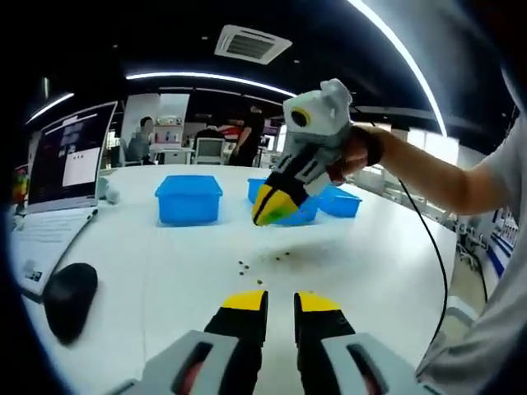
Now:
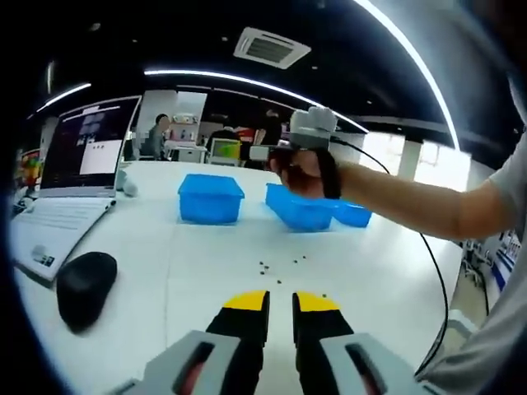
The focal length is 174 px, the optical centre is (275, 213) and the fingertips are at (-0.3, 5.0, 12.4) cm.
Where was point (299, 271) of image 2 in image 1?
[282, 269]
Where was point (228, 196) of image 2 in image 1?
[206, 195]
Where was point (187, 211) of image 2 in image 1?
[166, 213]
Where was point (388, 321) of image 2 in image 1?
[383, 316]
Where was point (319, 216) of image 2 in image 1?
[304, 209]
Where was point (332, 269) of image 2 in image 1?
[318, 264]
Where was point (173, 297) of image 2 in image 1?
[152, 304]
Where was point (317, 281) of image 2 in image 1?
[302, 278]
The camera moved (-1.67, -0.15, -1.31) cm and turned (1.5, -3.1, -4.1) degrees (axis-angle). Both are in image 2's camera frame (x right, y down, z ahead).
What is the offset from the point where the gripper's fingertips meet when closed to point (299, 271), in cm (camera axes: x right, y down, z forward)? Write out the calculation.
In image 1: (282, 269)
Lens distortion: small
Corrected for the turn = (282, 269) rotated by (-1.5, 3.1, 4.1) degrees = (287, 275)
Shift in x = 287 - 299 = -12 px
Pixels from centre = 287 - 275 = 12 px
Depth = (focal length * move right - pixels from centre * move ahead) / shift = (174 * (-1.67) - 12 * (-1.31)) / (-12) = (-290.58 - (-15.72)) / (-12) = -274.86 / (-12) = 22.9 cm
Right of the camera ~ 3.3 cm
Down from the camera ~ 8.1 cm
Offset = (right, down, depth) - fingertips = (3.3, 8.1, 22.9) - (-0.3, 5.0, 12.4) = (3.6, 3.1, 10.5) cm
Between the fingers? no
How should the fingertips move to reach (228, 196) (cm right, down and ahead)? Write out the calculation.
In image 1: (206, 195)
Lens distortion: too large to triangulate
Depth by eye ~ 29.9 cm
Right of the camera ~ -8.4 cm
Down from the camera ~ -3.0 cm
Offset = (right, down, depth) - fingertips = (-8.4, -3.0, 29.9) - (-0.3, 5.0, 12.4) = (-8.1, -8.0, 17.5) cm
Between the fingers? no
